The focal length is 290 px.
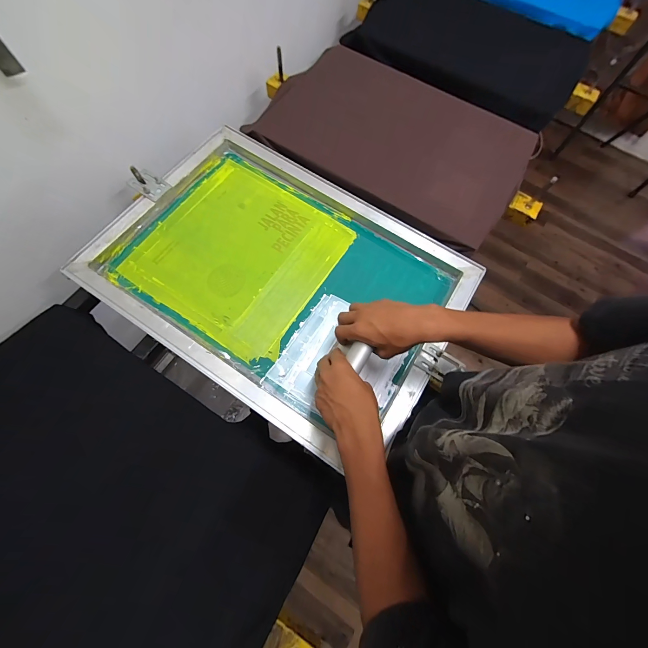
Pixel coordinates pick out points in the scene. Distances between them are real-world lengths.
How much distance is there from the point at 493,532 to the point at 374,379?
0.34 metres

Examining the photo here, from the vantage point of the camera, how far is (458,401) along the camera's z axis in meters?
0.34

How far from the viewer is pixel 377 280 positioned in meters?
0.59

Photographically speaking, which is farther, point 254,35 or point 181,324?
point 254,35

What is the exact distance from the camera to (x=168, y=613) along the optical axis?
35.1cm

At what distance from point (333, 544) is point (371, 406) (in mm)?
1126

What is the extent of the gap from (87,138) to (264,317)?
0.80m

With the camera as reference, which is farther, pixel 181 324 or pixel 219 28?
pixel 219 28

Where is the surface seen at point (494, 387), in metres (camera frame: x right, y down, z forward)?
(0.169, 0.063, 0.284)

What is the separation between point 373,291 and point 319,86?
0.62 meters

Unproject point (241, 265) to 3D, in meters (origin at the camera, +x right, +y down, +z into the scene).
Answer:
(-0.165, -0.117, 0.578)

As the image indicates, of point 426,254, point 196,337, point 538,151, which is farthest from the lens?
point 538,151

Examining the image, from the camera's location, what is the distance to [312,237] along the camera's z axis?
0.61 metres

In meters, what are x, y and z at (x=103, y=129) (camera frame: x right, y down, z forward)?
(-0.641, -0.566, 0.838)

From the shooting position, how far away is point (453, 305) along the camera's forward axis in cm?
55.6

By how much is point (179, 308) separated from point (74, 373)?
288mm

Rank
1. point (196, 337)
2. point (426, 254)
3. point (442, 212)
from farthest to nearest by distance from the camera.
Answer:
point (442, 212), point (426, 254), point (196, 337)

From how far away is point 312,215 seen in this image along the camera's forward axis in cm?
62.6

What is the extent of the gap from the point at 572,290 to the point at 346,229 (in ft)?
5.42

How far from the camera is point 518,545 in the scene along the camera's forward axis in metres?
0.16

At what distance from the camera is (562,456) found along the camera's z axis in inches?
6.80

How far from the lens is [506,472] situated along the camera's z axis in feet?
0.67

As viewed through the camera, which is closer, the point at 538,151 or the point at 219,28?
the point at 219,28
